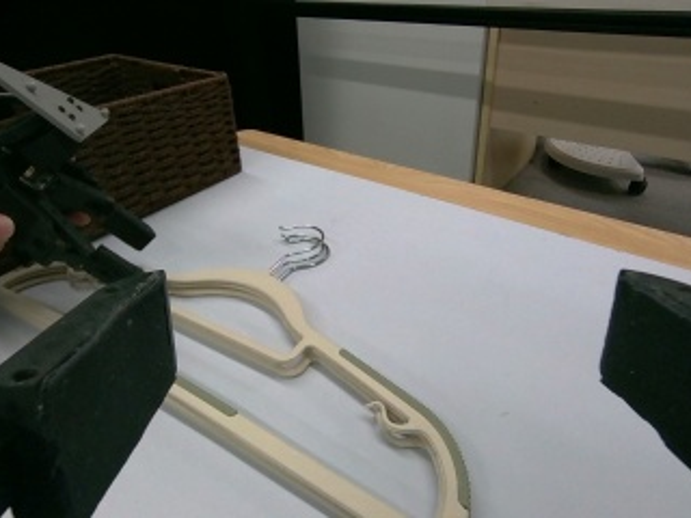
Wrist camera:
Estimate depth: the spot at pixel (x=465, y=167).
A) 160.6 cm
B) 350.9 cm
A) 160.6 cm
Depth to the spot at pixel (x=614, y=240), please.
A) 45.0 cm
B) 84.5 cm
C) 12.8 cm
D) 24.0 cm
A) 45.0 cm
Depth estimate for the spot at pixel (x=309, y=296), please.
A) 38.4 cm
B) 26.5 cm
A) 38.4 cm
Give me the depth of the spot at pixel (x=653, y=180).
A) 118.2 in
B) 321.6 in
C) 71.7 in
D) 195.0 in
C) 71.7 in
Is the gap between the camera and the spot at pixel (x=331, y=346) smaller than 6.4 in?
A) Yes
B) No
B) No
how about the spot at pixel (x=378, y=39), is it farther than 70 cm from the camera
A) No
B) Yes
B) Yes
